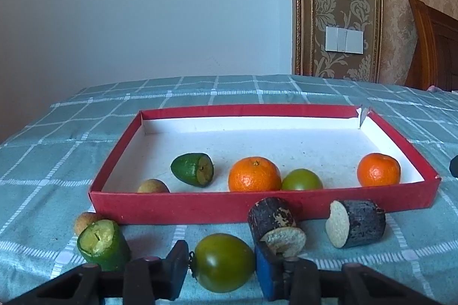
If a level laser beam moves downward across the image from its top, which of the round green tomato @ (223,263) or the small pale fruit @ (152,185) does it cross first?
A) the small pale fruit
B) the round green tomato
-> A
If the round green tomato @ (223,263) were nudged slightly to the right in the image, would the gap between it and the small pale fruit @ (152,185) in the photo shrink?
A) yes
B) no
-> B
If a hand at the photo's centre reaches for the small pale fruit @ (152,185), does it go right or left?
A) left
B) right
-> A
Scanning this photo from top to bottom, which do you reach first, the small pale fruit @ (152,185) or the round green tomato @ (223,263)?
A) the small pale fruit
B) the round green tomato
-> A
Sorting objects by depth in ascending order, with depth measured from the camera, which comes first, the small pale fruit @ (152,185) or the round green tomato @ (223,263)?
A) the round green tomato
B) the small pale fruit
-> A
